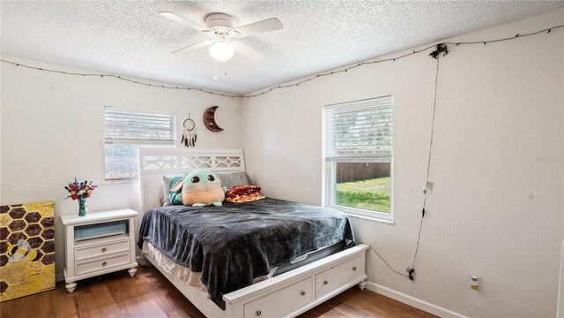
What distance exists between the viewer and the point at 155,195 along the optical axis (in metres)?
3.57

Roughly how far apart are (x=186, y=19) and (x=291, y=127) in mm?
2184

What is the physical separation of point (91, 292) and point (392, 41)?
3687mm

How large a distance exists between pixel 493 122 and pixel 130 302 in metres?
3.44

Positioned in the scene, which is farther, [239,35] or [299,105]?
[299,105]

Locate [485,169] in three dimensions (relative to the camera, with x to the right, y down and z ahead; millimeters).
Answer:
(1581, 79, 2207)

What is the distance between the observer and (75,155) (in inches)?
125

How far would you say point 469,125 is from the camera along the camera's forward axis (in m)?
2.29

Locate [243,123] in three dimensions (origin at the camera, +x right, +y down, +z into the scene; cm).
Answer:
(-62, -58, 461)

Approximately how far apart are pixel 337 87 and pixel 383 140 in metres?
0.82

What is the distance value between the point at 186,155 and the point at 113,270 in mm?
1598

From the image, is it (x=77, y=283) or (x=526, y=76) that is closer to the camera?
(x=526, y=76)

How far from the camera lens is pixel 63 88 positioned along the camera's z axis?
3117 mm

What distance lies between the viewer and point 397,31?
2.26m

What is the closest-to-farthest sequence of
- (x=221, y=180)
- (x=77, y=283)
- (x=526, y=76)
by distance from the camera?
(x=526, y=76), (x=77, y=283), (x=221, y=180)

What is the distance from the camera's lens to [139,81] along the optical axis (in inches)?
142

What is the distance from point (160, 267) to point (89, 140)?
1.69 meters

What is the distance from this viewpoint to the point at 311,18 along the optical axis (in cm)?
205

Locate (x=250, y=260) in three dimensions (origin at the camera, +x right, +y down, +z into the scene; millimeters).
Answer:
(-231, 746, 2098)

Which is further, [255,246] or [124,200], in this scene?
[124,200]

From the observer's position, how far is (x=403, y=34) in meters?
2.31

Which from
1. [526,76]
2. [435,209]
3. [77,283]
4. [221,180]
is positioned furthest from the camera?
[221,180]

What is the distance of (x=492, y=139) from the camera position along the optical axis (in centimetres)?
217
